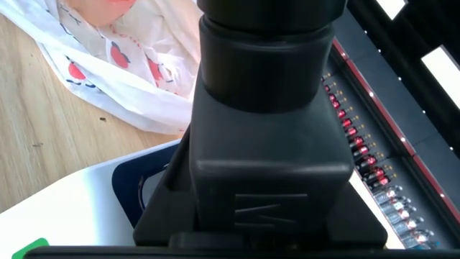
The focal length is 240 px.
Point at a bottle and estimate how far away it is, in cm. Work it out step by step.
Pixel: (406, 226)
Opposite edges: (395, 231), (422, 218)
Span in pixels = √((422 − 395)² + (231 − 218)²) = 30 px
Real span ≈ 20.1 cm
Depth = focal length × real span / span in pixels = 240 × 20.1 / 30 = 160.8 cm
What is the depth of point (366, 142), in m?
1.746
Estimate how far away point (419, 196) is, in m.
1.638
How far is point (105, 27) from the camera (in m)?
0.298
